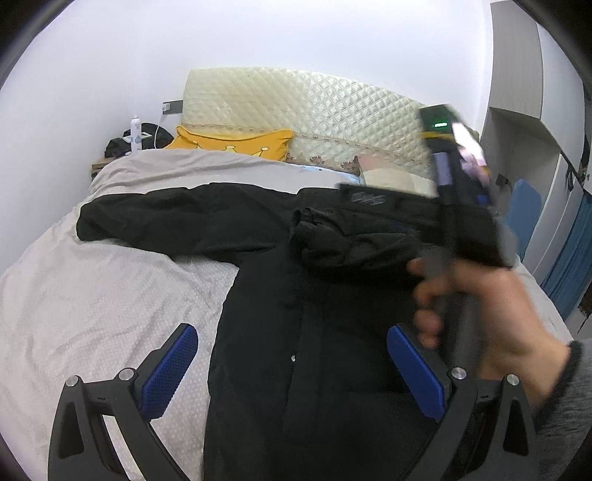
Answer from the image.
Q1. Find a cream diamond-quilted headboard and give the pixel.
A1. (315, 107)

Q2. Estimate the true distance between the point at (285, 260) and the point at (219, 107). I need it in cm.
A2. 105.8 cm.

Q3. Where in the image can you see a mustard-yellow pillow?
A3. (237, 143)

